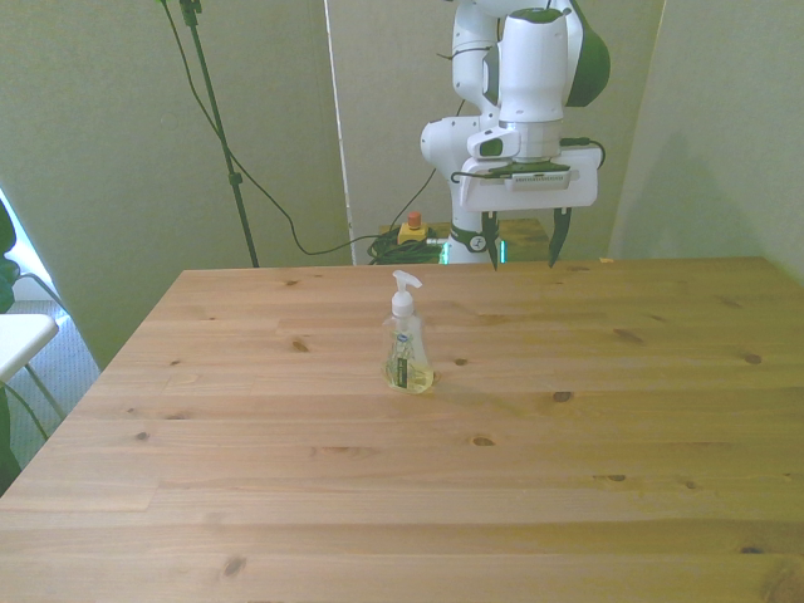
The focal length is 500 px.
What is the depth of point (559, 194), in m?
0.706
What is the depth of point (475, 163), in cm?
68.2
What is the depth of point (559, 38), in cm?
60.1
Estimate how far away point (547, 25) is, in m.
0.594
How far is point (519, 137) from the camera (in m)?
0.651
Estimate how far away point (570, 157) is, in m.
0.683
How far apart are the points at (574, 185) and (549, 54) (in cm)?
17.9
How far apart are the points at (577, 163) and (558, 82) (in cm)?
11.6
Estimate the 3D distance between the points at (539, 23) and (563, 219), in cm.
26.2
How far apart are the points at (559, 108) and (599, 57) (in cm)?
11.4
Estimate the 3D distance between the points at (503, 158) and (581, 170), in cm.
11.6
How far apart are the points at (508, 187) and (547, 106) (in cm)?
11.8
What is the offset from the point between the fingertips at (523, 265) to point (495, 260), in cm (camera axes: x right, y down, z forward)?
-4.6, -0.7, -1.5
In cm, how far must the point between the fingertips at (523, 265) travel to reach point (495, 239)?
6.9
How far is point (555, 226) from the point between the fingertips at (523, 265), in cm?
7.9
